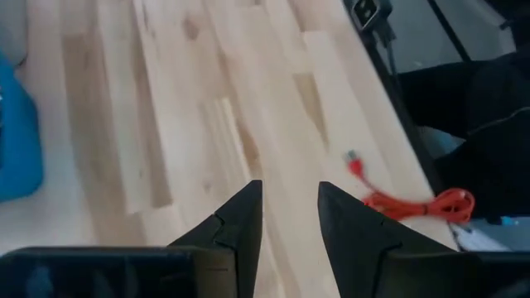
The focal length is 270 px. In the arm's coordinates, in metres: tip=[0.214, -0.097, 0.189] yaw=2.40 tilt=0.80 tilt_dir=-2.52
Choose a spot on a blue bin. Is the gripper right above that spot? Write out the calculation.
Blue bin: pixel (21, 154)
Where the gripper would land: (238, 246)
Offset right in the picture ~ -0.207 m
Offset up in the picture ~ 0.071 m
Picture right, in the arm's axes = (cos(yaw), sin(yaw)) = (cos(2.40), sin(2.40)) = (-0.737, 0.675)
Picture up, in the arm's axes = (-sin(yaw), cos(yaw)) = (-0.675, -0.737)
Move = offset right * picture right + offset up * picture up = -0.207 * (-0.737, 0.675) + 0.071 * (-0.675, -0.737) = (0.105, -0.192) m
Goal = tip + move = (0.214, -0.097) + (0.105, -0.192) = (0.319, -0.289) m
Length of the move = sqrt(0.105**2 + (-0.192)**2) = 0.219 m
Lined up (within 0.02 m)? 0.219 >= 0.02, so no
